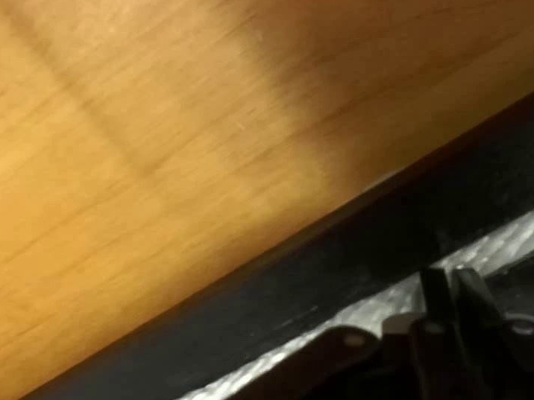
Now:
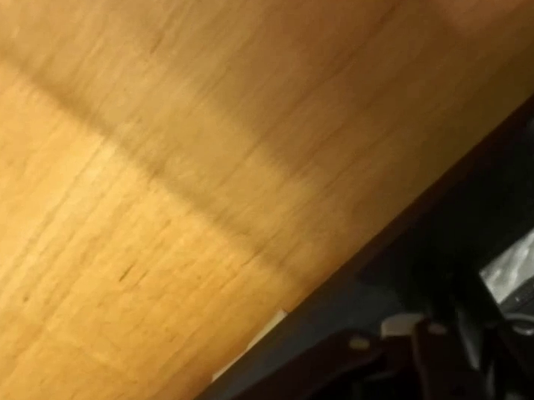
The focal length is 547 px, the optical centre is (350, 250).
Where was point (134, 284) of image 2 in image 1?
out of view
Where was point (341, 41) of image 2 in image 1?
[118, 173]
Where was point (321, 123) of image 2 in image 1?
[96, 233]
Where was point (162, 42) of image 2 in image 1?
out of view
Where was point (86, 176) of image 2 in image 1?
out of view
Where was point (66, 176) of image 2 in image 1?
out of view
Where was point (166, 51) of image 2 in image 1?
out of view
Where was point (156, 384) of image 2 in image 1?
out of view
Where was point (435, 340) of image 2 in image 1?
on the gripper
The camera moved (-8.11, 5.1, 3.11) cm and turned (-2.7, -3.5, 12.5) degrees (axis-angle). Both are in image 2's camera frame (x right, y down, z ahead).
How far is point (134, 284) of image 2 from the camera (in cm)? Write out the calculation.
Match in image 1: out of view, so can't triangulate
Estimated depth ≈ 23.7 cm
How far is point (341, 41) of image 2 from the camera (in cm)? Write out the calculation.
Match in image 1: (118, 173)
Lens distortion: small
Corrected for the turn = (118, 173) rotated by (2.7, 3.5, -12.5) degrees = (141, 197)
Parallax in x = 141 − 341 = -200 px
Pixels from centre = 141 − 350 = -209 px
Depth = (focal length × move right − pixels from centre × move ahead) ÷ parallax = (547 × (-8.11) − (-209) × 3.11) ÷ (-200) = (-4436.17 − (-649.99)) ÷ (-200) = -3786.18 ÷ (-200) = 18.9 cm
